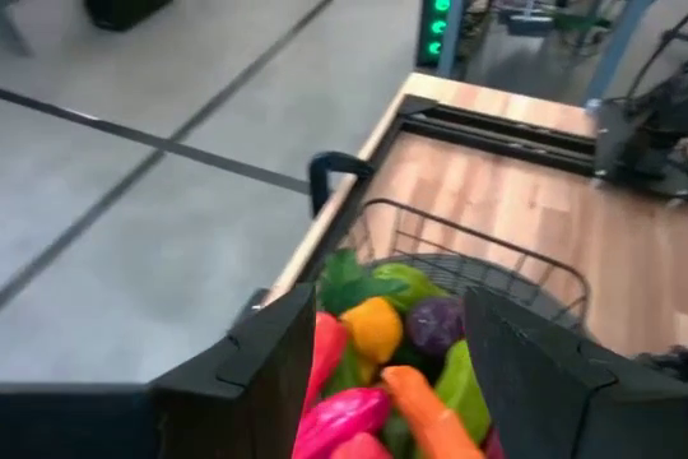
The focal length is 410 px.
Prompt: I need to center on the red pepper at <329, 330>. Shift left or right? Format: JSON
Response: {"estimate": "left"}

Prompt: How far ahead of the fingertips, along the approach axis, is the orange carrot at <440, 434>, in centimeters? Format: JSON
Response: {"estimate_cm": 10.6}

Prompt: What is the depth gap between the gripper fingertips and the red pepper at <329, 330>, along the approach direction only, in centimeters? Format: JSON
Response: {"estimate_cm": 18.9}

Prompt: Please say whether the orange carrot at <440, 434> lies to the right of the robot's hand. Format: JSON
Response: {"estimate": true}

